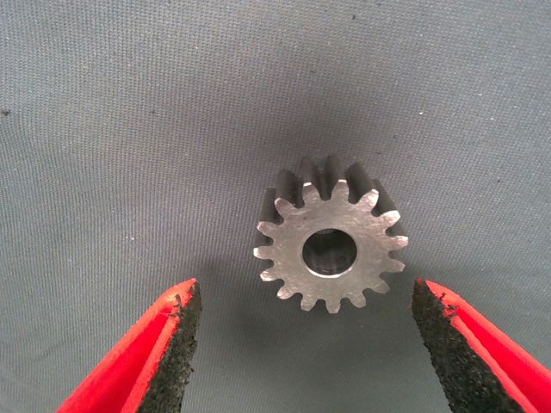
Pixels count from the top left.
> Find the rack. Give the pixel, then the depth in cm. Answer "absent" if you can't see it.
absent
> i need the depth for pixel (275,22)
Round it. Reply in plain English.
Roughly 9 centimetres from the viewpoint.
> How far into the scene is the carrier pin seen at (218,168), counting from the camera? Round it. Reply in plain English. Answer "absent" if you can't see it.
absent
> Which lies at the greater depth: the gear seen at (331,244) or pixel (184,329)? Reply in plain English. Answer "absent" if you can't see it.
That would be the gear seen at (331,244).
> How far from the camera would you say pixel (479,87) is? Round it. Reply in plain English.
Roughly 10 centimetres.
